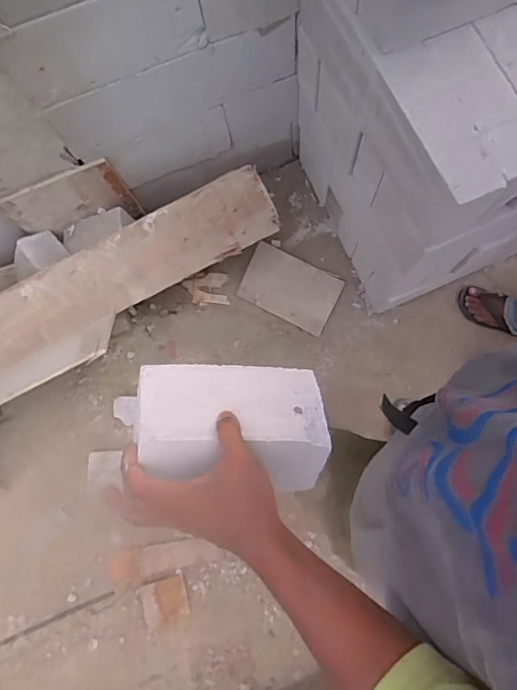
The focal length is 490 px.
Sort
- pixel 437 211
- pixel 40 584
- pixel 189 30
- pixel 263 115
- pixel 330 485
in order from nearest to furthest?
pixel 330 485
pixel 437 211
pixel 189 30
pixel 263 115
pixel 40 584

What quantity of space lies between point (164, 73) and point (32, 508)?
1292 millimetres

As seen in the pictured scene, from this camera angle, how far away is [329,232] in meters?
1.61

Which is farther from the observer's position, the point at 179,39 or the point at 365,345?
the point at 365,345

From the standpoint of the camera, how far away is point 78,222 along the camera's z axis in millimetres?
1462

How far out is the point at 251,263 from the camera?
1607 mm

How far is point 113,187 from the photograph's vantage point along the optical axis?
1.39m

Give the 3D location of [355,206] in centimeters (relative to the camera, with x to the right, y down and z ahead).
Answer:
(26.4, -38.0, 127.9)

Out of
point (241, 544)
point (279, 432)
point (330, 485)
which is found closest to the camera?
point (241, 544)

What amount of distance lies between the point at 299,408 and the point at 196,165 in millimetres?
1102

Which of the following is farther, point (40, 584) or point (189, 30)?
point (40, 584)

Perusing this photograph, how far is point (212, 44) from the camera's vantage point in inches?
40.24

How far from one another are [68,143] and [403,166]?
0.81m

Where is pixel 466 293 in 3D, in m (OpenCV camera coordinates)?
(0.684, -0.172, 1.553)

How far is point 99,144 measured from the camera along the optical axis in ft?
3.97

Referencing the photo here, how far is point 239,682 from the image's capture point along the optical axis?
4.785 ft

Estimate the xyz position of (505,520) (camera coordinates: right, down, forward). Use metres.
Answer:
(0.134, 0.093, 0.267)

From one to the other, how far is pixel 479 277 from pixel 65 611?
5.251 ft

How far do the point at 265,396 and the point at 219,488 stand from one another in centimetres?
12.1

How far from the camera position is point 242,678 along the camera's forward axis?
57.59 inches

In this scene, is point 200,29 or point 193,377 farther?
point 200,29

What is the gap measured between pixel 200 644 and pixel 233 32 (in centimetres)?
157.9

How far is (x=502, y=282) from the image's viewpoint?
1.58m
